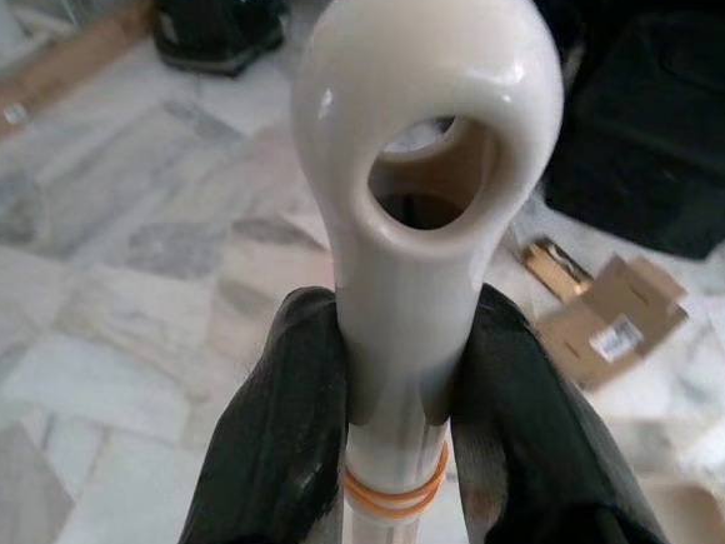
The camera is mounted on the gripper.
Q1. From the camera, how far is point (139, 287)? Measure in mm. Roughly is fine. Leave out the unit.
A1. 960

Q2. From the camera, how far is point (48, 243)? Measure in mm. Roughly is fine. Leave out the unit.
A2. 1023

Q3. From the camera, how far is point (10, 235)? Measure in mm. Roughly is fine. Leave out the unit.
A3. 1036

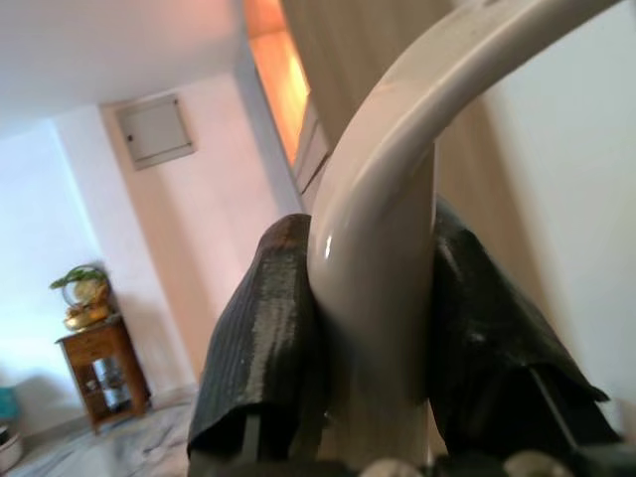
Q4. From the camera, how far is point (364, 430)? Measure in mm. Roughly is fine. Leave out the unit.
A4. 73

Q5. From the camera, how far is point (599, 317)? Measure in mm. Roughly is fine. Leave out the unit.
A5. 859

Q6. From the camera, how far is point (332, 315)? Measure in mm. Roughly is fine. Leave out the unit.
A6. 64

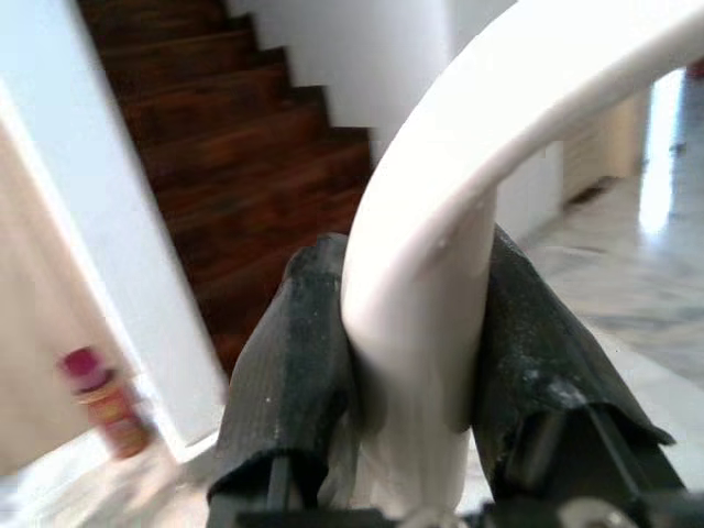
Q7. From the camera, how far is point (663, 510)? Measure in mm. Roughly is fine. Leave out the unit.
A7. 83

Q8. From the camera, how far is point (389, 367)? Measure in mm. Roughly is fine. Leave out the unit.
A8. 63

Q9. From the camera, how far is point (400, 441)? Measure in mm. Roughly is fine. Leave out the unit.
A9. 72

